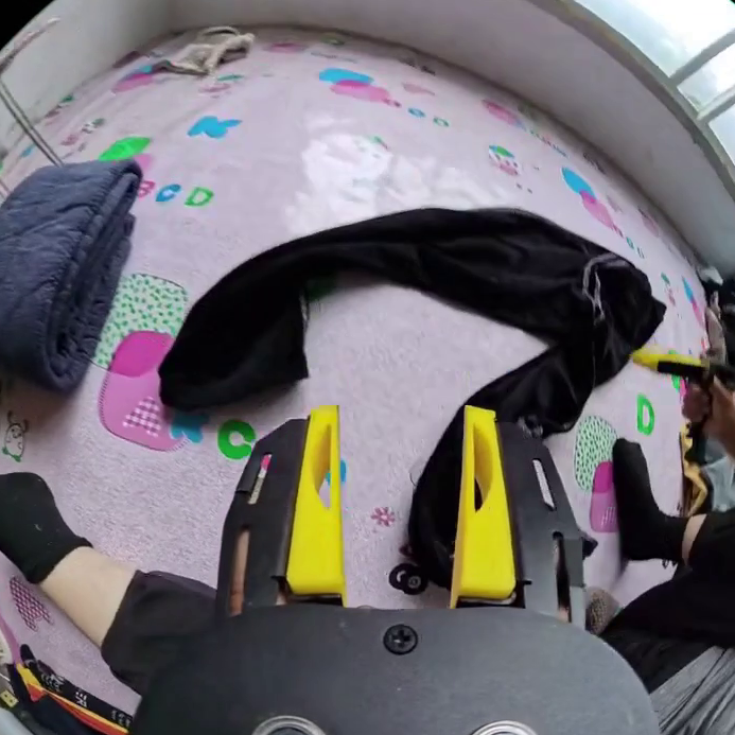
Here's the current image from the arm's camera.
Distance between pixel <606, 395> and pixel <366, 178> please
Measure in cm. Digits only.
51.5

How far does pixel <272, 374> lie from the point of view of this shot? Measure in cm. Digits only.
27.6

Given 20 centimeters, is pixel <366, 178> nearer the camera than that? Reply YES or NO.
NO.

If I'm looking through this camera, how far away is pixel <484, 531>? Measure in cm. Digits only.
6.5

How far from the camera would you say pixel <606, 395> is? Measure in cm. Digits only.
39.6

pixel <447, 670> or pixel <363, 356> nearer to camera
pixel <447, 670>

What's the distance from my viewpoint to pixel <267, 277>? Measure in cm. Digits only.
29.2

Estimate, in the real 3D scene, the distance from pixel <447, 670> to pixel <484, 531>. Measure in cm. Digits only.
3.8

